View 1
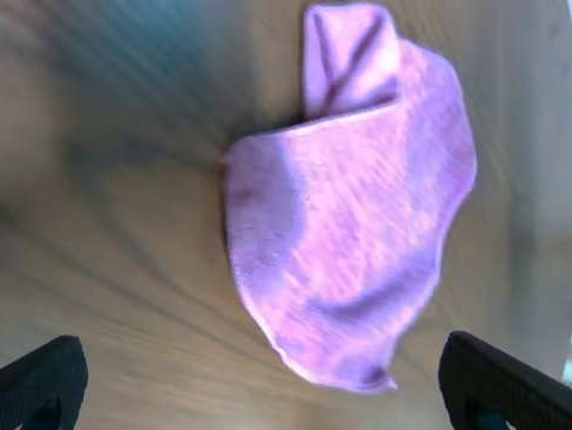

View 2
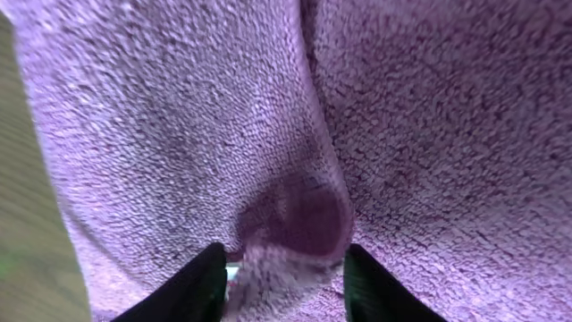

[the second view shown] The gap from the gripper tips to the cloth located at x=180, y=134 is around 6 cm.
